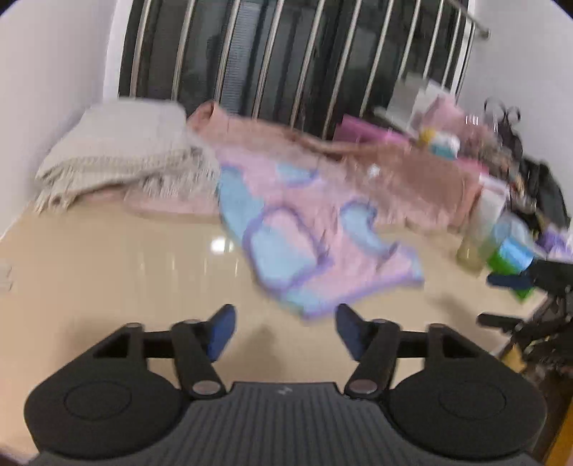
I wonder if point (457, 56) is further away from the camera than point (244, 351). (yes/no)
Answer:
Yes
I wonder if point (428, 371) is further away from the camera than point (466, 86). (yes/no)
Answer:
No
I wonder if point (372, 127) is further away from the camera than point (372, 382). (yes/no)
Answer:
Yes
